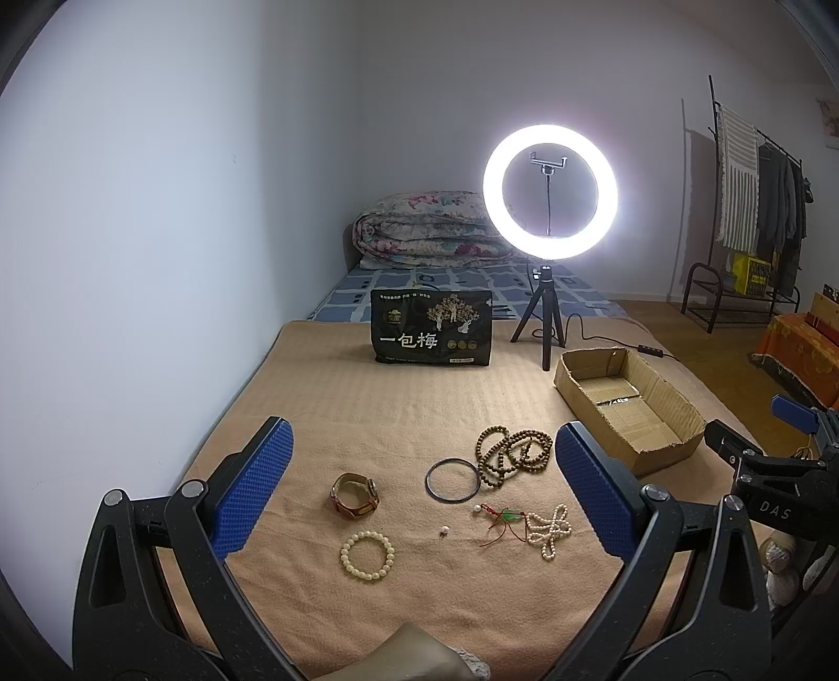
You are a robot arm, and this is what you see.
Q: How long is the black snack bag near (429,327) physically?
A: 23.1 cm
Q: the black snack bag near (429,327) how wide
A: 14.0 cm
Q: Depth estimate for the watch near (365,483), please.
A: 36.9 cm
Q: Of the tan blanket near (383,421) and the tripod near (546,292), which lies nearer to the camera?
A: the tan blanket
